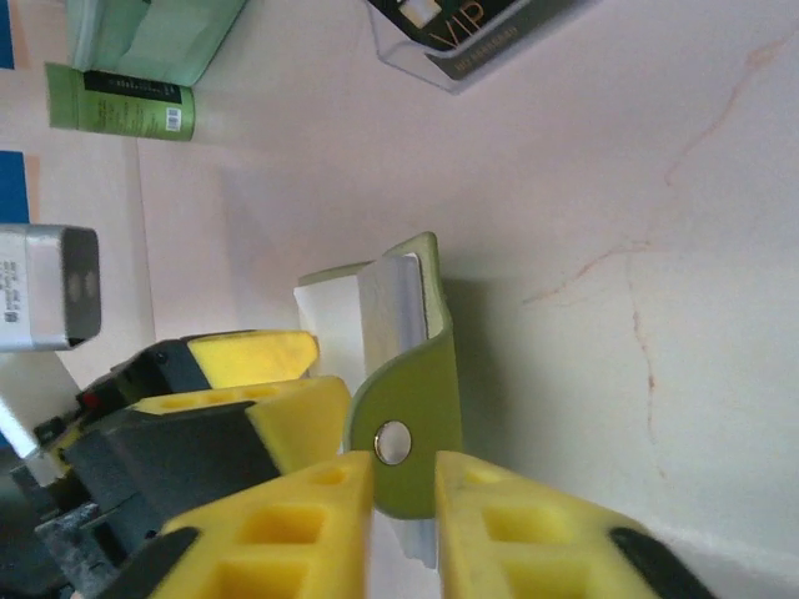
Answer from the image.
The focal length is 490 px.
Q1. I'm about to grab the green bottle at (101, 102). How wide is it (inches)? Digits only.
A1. 1.8

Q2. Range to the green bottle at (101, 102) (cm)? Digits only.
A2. 38.7

